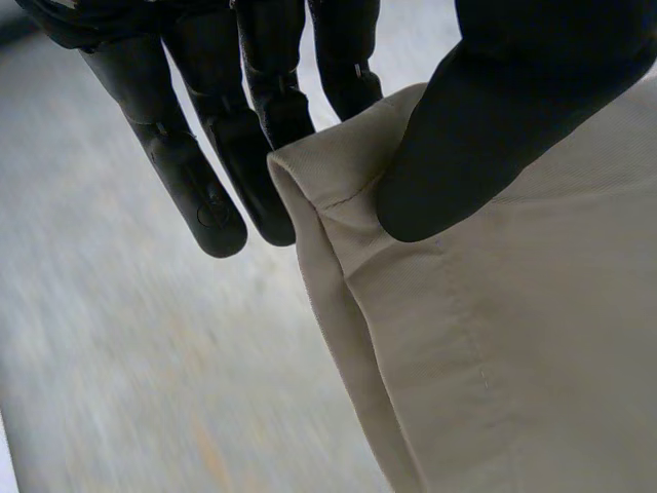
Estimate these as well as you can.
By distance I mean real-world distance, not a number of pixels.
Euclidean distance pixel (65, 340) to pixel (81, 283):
96 mm.
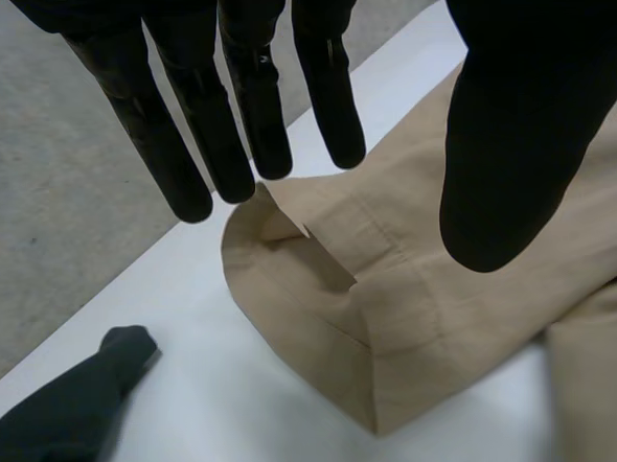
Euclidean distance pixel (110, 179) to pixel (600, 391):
555 mm.
